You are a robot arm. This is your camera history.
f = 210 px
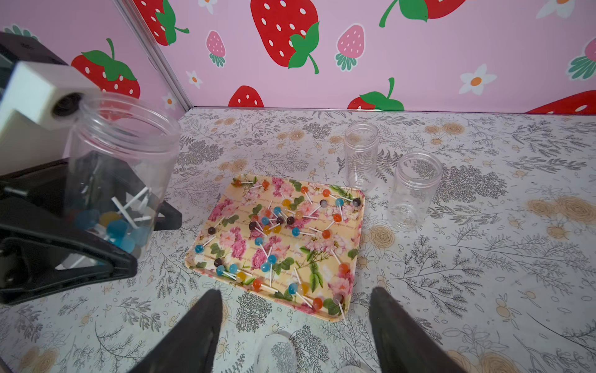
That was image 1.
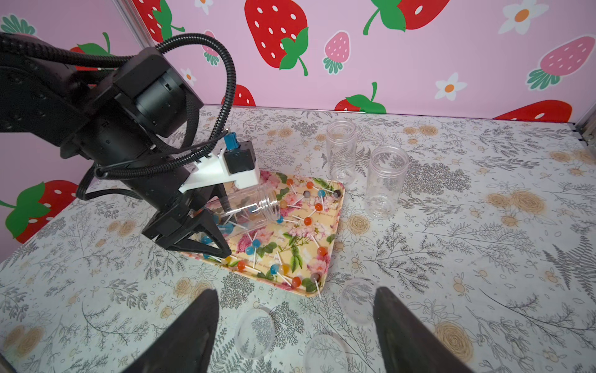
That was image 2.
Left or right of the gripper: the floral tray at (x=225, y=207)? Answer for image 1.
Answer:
Left.
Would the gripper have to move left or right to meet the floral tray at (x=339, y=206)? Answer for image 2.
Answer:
Right.
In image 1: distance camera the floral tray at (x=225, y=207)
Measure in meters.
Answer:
0.455 m.
